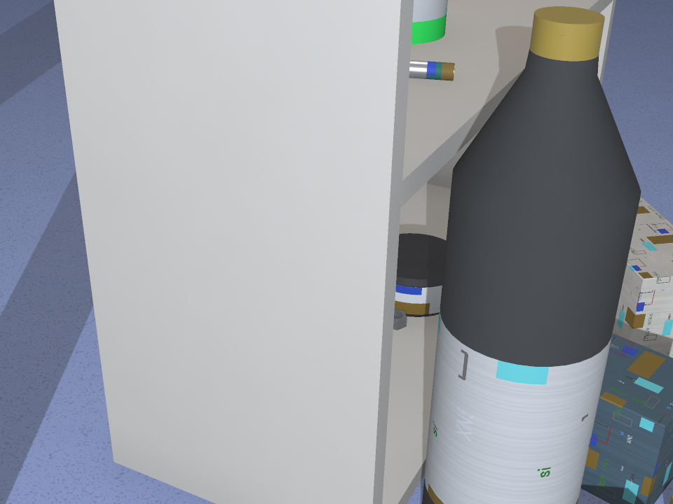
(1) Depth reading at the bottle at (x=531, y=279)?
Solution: 40.8 cm
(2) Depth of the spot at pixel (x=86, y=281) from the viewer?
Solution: 78.6 cm
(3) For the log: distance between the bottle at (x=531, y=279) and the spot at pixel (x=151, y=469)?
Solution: 29.3 cm
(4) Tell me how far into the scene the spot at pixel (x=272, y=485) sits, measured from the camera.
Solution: 52.7 cm
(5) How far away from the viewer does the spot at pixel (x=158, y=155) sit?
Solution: 45.7 cm
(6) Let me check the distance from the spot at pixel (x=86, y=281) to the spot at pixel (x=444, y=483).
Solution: 41.6 cm
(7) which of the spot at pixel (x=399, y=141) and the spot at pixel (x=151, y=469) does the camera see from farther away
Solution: the spot at pixel (x=151, y=469)
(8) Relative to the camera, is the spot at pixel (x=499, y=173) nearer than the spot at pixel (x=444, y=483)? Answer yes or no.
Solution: yes
